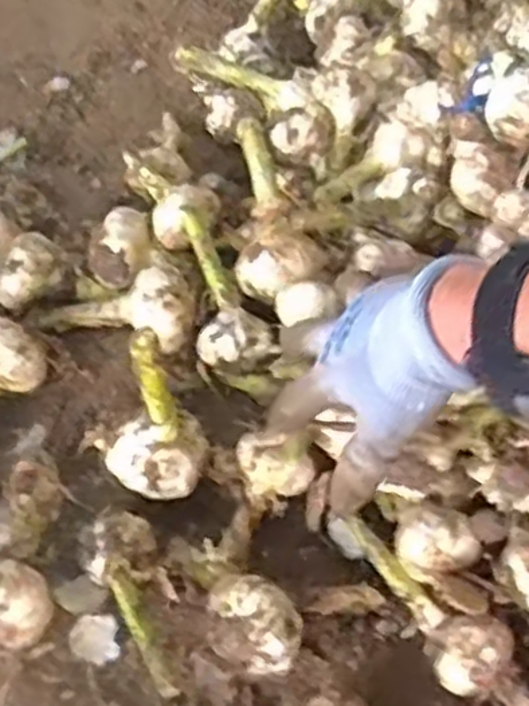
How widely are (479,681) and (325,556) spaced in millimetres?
117

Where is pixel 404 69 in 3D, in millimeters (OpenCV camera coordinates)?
(114, -235, 702)

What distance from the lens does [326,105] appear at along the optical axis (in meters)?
0.674

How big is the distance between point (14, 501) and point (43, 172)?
328mm

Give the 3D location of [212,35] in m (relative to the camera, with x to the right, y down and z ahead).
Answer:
(-0.057, -0.344, 0.902)

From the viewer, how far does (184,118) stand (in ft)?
2.709

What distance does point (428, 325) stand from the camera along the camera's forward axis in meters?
0.402

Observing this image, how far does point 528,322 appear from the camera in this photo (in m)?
0.367

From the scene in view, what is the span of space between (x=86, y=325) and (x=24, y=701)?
0.265 metres

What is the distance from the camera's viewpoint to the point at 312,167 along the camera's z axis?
0.683 meters

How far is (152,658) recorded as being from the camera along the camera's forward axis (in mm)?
481

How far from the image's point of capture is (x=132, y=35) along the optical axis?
89.2 cm

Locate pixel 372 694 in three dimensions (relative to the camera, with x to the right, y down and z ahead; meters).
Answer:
(0.063, 0.203, 0.528)

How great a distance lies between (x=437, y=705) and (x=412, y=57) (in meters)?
0.498

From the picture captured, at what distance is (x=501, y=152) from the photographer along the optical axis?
0.571 m

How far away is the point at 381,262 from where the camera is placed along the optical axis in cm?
59.7
